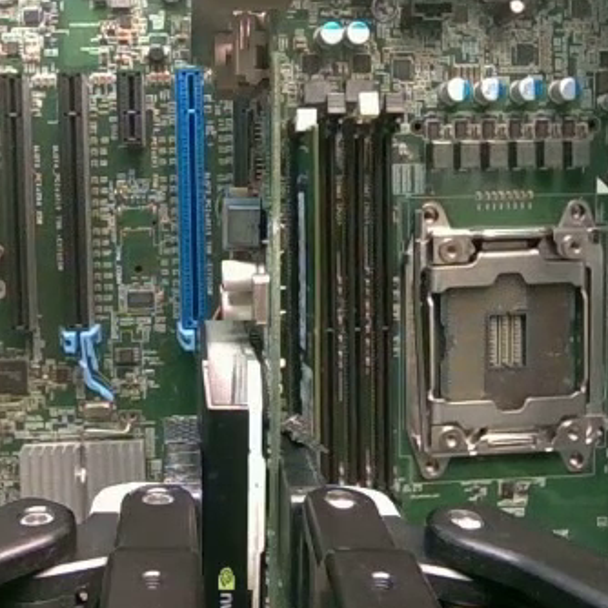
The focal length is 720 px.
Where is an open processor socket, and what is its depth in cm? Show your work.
Location: (505, 341)
Edge pixels: (502, 228), (507, 454)
Apparent span = sqrt((507 - 502)^2 + (454 - 228)^2) = 226 px
True span ≈ 8.4 cm
Depth = focal length * true span / apparent span = 720 * 8.4 / 226 = 26.8 cm
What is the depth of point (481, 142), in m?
0.258
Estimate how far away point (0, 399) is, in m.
0.259
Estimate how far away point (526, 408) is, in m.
0.264
